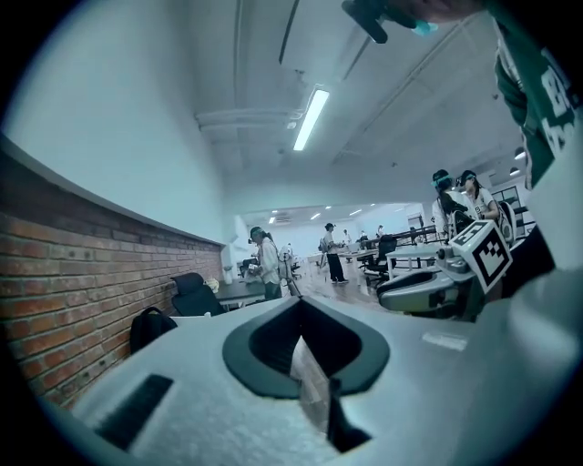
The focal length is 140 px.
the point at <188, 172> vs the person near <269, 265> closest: The point at <188, 172>.
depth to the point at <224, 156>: 2.31 m.
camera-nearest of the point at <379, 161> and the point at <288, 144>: The point at <288, 144>.
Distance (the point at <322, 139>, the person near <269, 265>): 2.74 m.
